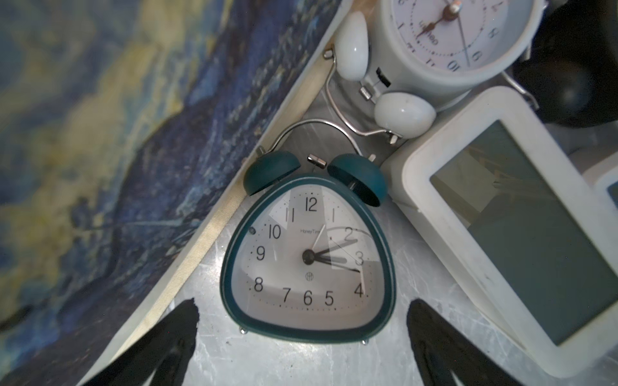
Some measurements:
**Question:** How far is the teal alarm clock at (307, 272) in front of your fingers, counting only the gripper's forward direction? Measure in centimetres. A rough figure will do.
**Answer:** About 2 centimetres.

